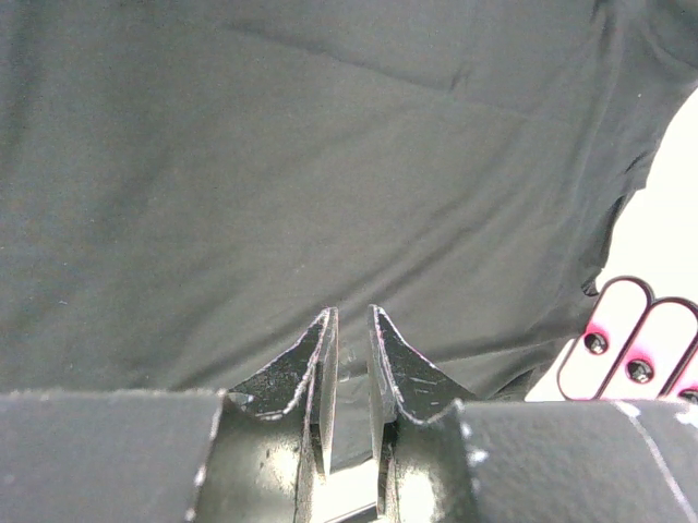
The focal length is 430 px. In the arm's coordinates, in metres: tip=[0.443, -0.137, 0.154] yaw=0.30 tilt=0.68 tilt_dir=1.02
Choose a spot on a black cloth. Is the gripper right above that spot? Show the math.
Black cloth: at (226, 169)
Where the gripper would land: (232, 208)
Offset right in the image ≈ -0.001 m
Offset up in the image ≈ 0.023 m
Image right, in the arm's axes = (cos(yaw), sin(yaw)) = (cos(0.30), sin(0.30)) = (0.955, 0.296)
Image up, in the arm's axes = (-sin(yaw), cos(yaw)) = (-0.296, 0.955)
Move = offset right × image right + offset up × image up = -0.001 × (0.955, 0.296) + 0.023 × (-0.296, 0.955) = (-0.008, 0.022) m
New position = tip + move = (0.443, -0.137) + (-0.008, 0.022) = (0.435, -0.115) m
Distance to move = √((-0.008)² + 0.022²) = 0.023 m
Lined up (within 0.02 m)? 0.023 ≥ 0.02, so no
